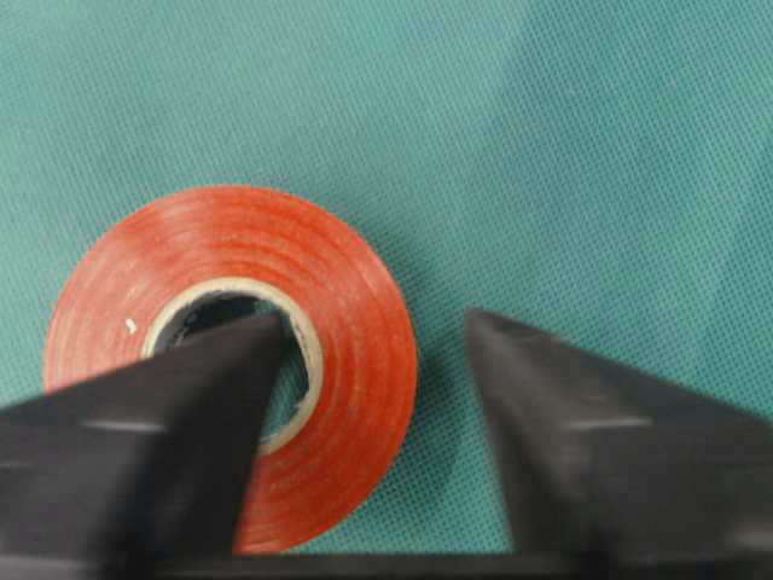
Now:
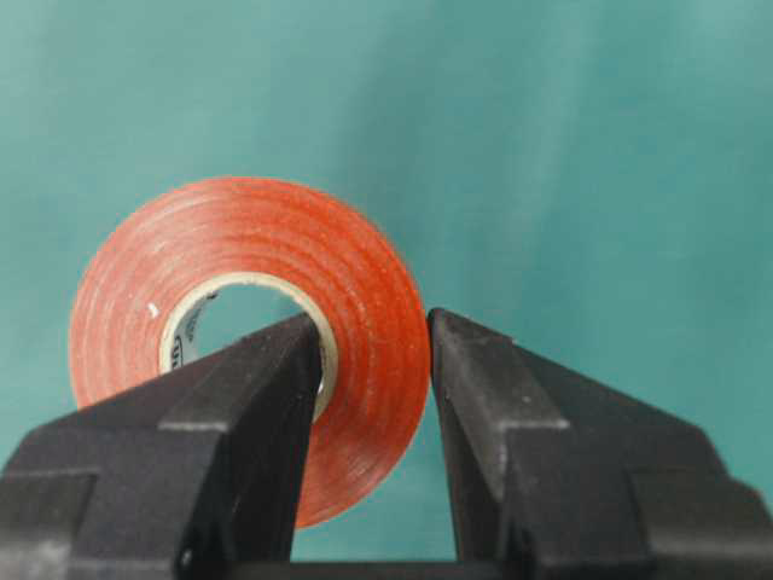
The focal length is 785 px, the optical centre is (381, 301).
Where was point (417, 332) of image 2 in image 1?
moved
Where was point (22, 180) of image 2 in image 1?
[118, 61]
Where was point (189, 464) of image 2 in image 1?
on the gripper
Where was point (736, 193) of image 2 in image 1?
out of view
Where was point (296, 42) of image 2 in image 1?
out of view
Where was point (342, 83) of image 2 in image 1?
out of view
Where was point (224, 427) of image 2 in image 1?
on the gripper
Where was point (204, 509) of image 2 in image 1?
on the gripper
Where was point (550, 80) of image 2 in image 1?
out of view
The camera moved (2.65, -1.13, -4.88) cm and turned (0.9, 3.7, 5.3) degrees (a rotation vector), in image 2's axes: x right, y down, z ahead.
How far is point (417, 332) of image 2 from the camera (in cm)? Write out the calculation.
Same point in image 1: it moved, so can't triangulate
Depth by eye ≈ 14.5 cm
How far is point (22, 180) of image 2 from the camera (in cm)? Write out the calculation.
Same point in image 1: (118, 61)
Lens distortion: small
Without the rotation = (118, 61) rotated by (-0.9, -3.7, -5.3) degrees = (41, 97)
Parallax in y = 97 − 180 = -83 px
Pixels from centre = 97 − 301 = -204 px
Depth = (focal length × move down − pixels from centre × move ahead) ÷ parallax = (785 × (-1.13) − (-204) × (-4.88)) ÷ (-83) = (-887.05 − 995.52) ÷ (-83) = -1882.57 ÷ (-83) = 22.7 cm
